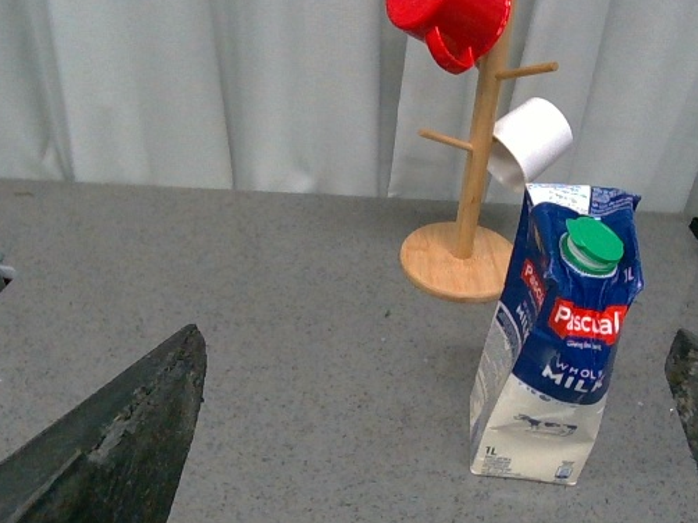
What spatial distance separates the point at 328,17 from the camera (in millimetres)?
580

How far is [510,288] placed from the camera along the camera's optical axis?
35.7 centimetres

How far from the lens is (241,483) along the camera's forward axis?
0.380 m

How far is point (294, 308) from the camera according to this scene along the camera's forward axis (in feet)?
1.729

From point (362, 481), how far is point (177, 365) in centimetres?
32.5

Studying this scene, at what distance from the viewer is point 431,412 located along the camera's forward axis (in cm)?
43.1

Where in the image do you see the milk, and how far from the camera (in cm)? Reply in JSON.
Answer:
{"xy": [558, 338], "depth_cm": 28.6}

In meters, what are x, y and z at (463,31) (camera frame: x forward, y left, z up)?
(0.400, -0.085, 0.170)

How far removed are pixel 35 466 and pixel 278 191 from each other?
655mm

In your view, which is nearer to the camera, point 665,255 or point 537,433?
point 537,433

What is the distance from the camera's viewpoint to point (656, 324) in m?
0.522

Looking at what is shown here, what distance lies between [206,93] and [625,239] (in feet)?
1.646

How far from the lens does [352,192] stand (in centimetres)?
70.3

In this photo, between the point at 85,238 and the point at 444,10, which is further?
the point at 85,238

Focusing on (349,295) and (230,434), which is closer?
(230,434)

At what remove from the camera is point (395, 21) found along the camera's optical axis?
0.406 m

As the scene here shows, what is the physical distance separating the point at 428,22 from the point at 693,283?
0.415 m

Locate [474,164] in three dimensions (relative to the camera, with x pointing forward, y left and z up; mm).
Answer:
(513, -118, 91)
